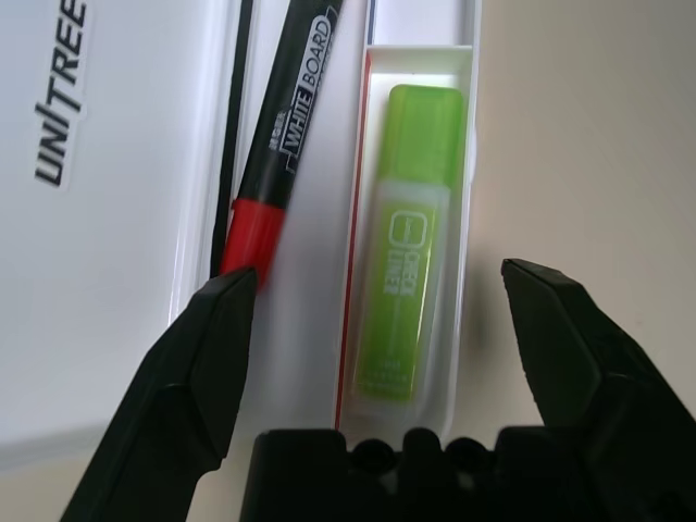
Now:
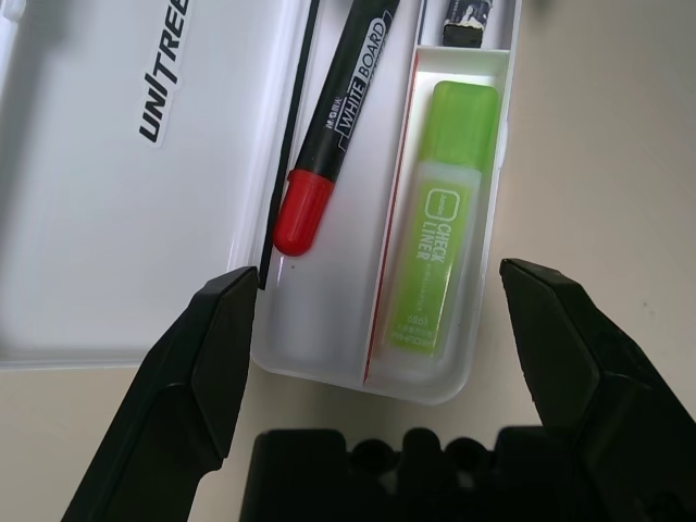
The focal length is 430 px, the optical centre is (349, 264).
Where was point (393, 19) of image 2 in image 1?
[338, 15]
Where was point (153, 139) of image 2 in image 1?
[56, 182]
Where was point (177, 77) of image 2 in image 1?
[81, 104]
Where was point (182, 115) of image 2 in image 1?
[91, 147]
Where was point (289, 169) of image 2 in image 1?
[233, 197]
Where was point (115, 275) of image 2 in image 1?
[20, 354]
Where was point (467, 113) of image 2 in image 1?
[429, 122]
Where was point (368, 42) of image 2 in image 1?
[311, 45]
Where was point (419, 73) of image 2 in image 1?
[372, 76]
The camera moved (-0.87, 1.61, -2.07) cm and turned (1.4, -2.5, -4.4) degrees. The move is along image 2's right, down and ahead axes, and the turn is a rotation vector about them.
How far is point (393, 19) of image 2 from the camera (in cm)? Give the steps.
Same point in image 1: (338, 15)
Lens distortion: small
Without the rotation = (338, 15) rotated by (-1.4, 2.5, 4.4) degrees = (375, 29)
Parallax in x = 375 - 393 = -18 px
Pixels from centre = 375 - 349 = 26 px
Depth = (focal length · move right - pixels from centre · move ahead) / parallax = (430 · (-0.87) - 26 · (-2.07)) / (-18) = (-374.1 - (-53.82)) / (-18) = -320.28 / (-18) = 17.8 cm
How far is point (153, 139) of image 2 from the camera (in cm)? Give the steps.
Same point in image 1: (56, 182)
Lens distortion: small
Without the rotation = (56, 182) rotated by (-1.4, 2.5, 4.4) degrees = (90, 174)
Parallax in x = 90 - 153 = -63 px
Pixels from centre = 90 - 349 = -259 px
Depth = (focal length · move right - pixels from centre · move ahead) / parallax = (430 · (-0.87) - (-259) · (-2.07)) / (-63) = (-374.1 - 536.13) / (-63) = -910.23 / (-63) = 14.4 cm
